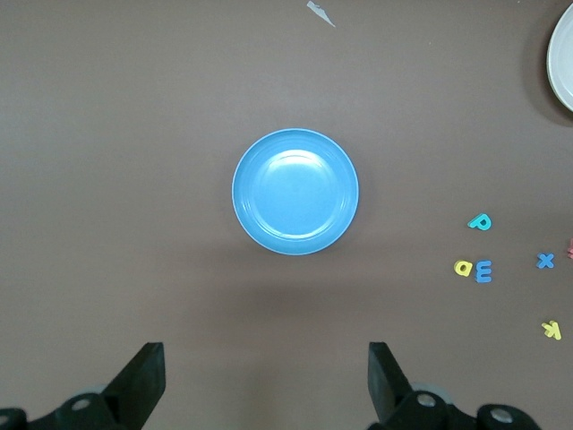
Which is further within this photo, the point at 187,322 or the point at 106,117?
the point at 187,322

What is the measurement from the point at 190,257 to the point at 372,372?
484mm

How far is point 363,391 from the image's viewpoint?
0.609m

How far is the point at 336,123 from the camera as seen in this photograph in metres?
0.546

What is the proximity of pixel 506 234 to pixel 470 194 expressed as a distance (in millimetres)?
91

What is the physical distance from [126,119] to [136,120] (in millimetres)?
16

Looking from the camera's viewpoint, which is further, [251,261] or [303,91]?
[251,261]

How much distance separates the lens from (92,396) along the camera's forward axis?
0.356ft

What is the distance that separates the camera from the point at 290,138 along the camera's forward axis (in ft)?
1.768

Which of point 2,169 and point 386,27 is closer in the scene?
point 386,27

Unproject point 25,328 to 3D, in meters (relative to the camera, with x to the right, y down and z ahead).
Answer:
(-0.469, 0.195, 0.611)

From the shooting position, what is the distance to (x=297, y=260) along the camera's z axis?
22.77 inches

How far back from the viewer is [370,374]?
0.148m

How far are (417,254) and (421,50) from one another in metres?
0.320

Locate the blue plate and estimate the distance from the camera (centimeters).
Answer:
(295, 192), 55.8 centimeters

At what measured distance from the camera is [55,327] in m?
0.609

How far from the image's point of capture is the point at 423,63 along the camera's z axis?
527 millimetres

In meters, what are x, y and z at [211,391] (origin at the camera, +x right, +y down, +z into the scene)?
(-0.139, 0.309, 0.618)
